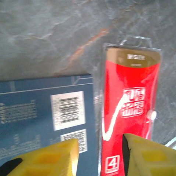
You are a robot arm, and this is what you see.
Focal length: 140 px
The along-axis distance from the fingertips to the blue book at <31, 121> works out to 2.6 cm.
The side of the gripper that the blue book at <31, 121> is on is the left.
